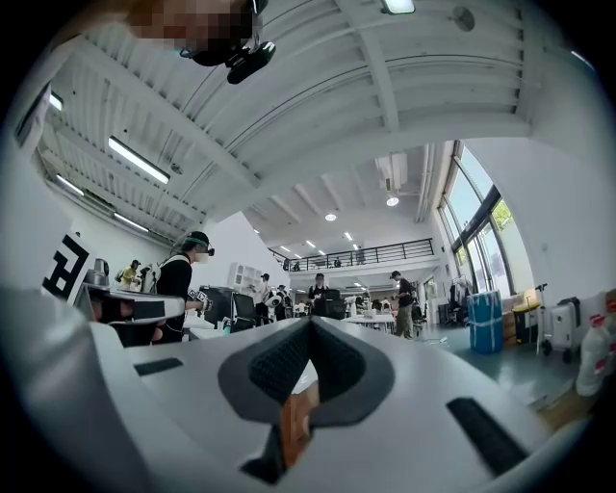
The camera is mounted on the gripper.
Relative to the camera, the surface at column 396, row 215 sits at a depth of 6.40 m.
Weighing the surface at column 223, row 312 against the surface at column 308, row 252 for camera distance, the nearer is the surface at column 223, row 312.
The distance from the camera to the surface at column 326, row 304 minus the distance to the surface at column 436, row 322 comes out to -2.25 m.
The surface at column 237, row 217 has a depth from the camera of 4.20 m.
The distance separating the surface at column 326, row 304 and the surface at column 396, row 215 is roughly 6.22 m.
